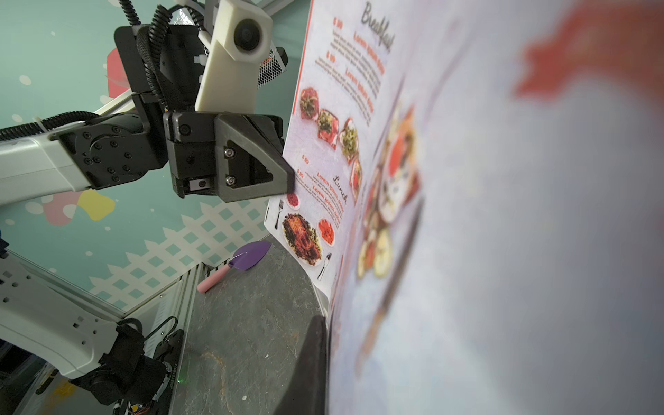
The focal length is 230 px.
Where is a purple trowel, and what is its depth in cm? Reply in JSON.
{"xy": [250, 254], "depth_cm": 62.3}
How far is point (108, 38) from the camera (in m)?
0.451
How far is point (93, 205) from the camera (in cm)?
57.5
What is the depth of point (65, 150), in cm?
22.8
